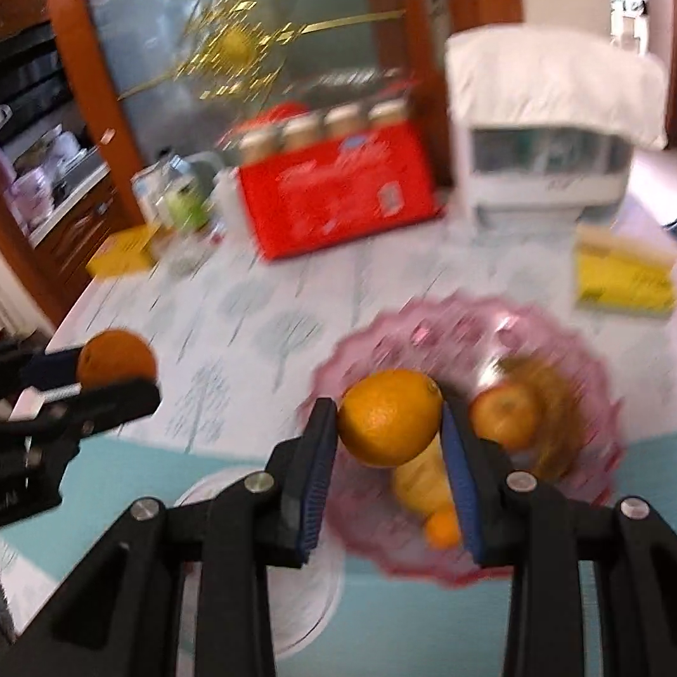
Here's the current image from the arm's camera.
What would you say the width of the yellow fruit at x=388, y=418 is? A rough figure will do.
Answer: The yellow fruit at x=388, y=418: about 3 centimetres.
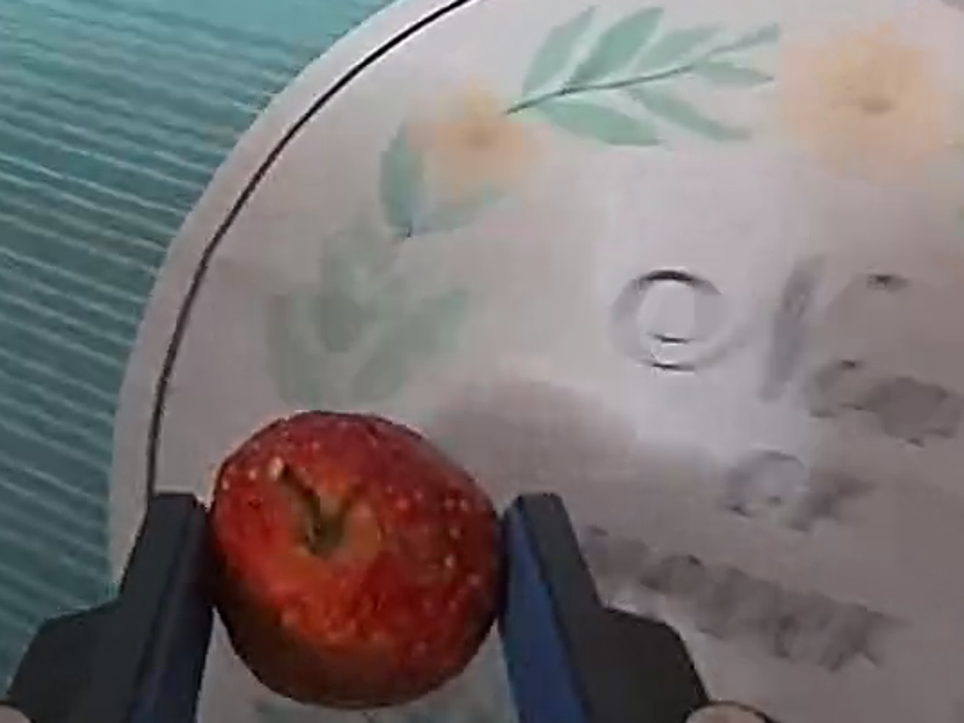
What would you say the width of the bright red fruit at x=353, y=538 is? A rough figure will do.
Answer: The bright red fruit at x=353, y=538: about 3 centimetres.
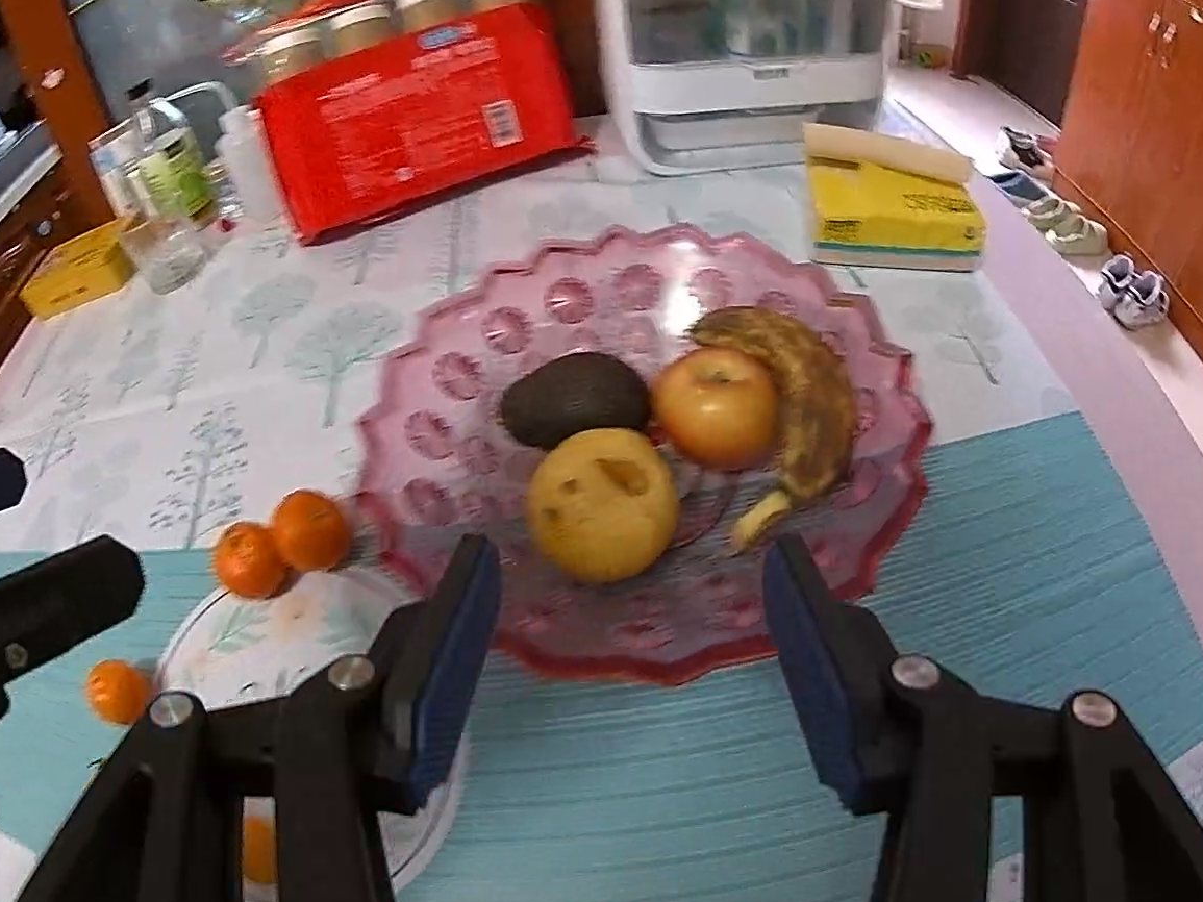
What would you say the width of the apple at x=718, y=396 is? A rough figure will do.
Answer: The apple at x=718, y=396: about 6 centimetres.
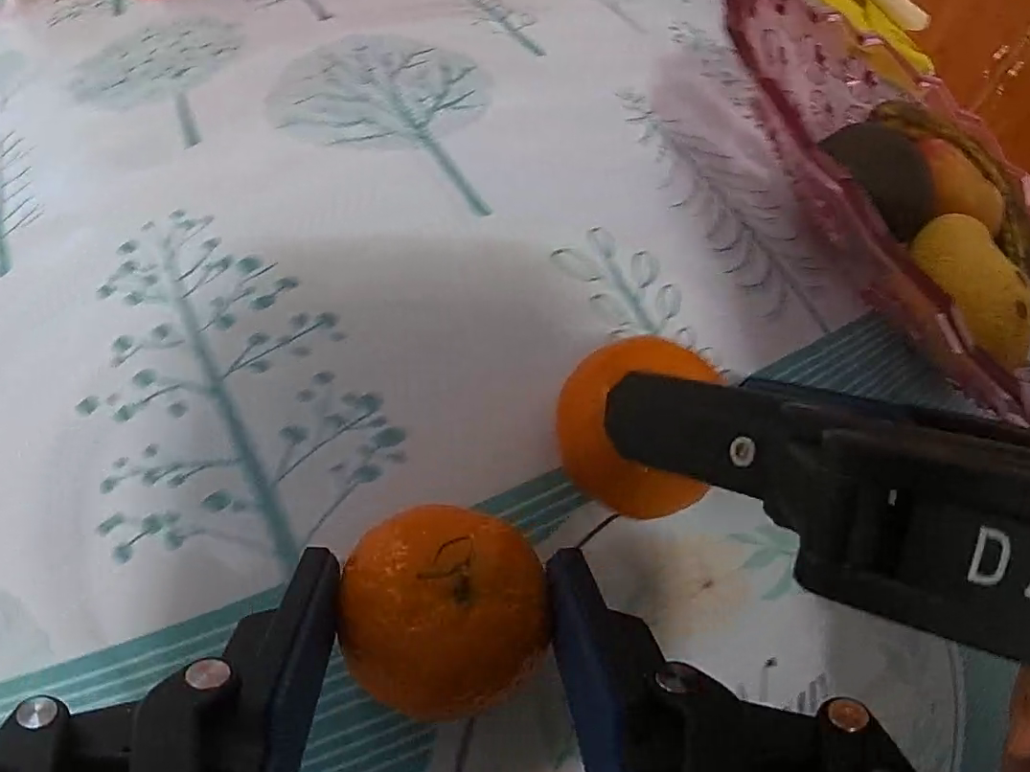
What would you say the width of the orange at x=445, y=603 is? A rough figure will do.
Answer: The orange at x=445, y=603: about 4 centimetres.
